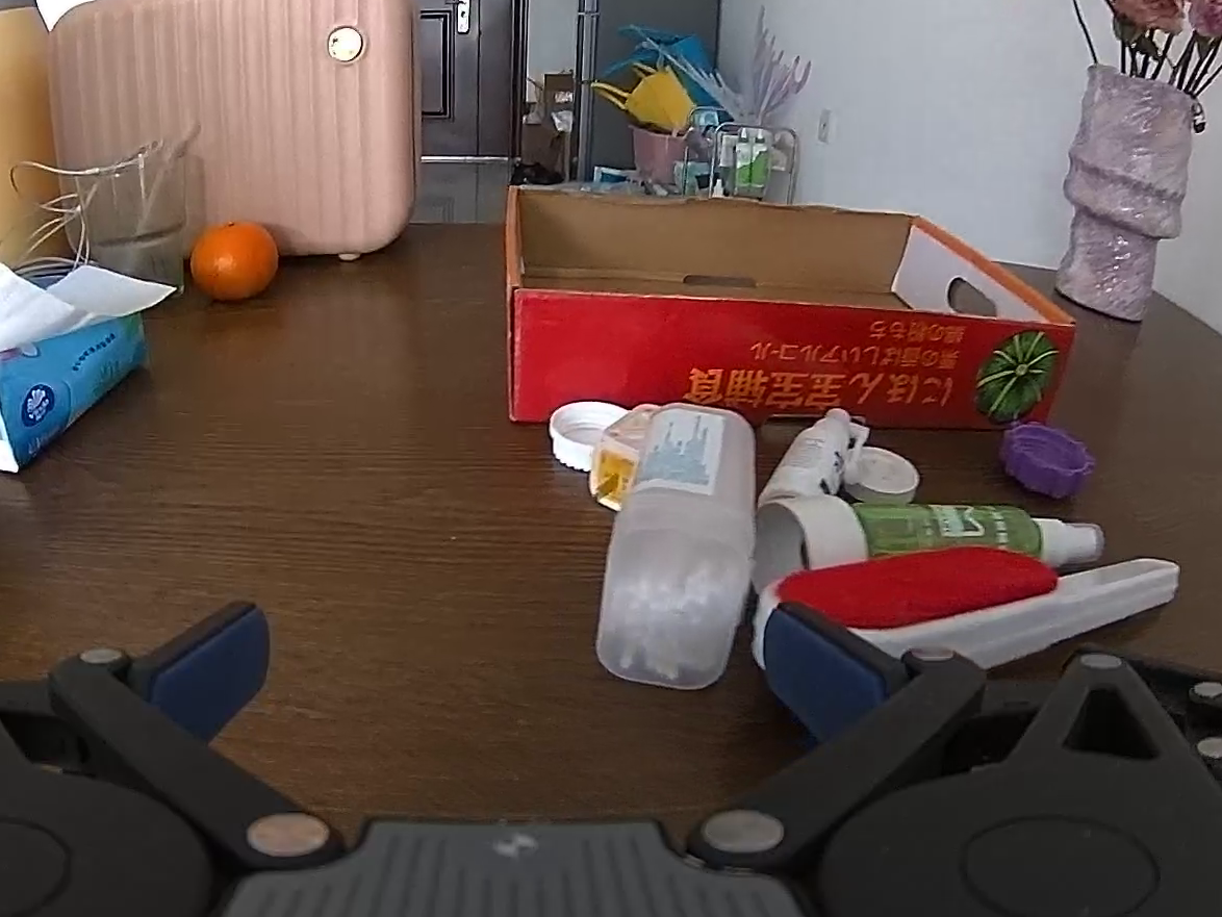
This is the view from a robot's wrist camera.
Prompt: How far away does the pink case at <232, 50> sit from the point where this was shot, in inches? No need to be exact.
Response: 20

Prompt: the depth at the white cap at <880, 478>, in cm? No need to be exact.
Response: 34

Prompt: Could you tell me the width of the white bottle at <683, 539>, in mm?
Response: 41

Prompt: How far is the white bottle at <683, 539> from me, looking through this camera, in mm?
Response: 216

